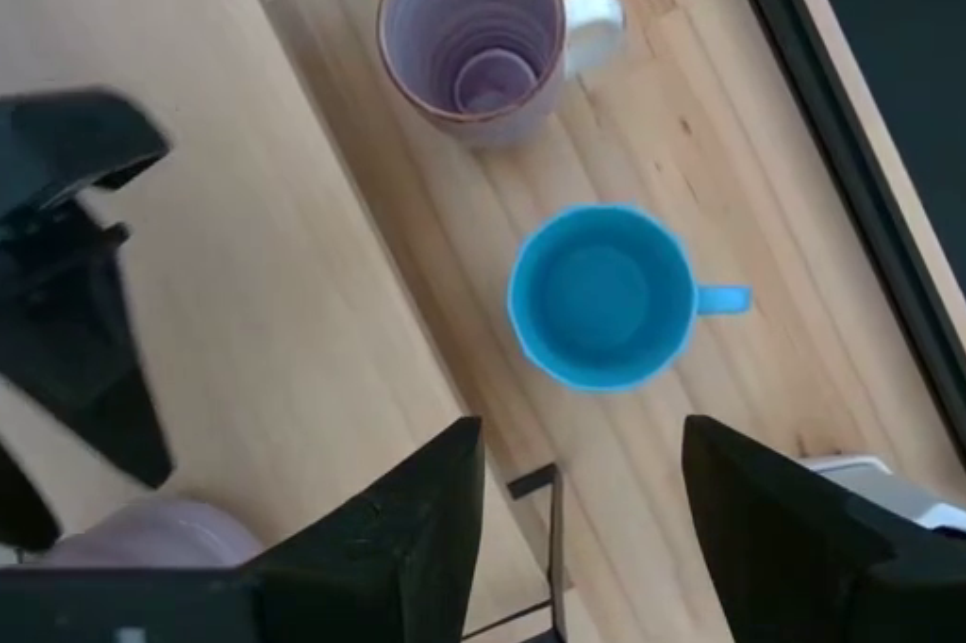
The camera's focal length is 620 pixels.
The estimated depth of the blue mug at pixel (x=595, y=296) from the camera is 14.8 inches.
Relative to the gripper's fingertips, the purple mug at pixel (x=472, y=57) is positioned 1.9 inches to the left, 3.2 inches up and 12.0 inches forward.
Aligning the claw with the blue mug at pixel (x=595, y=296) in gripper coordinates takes 1.0 inches to the right and 2.2 inches down.
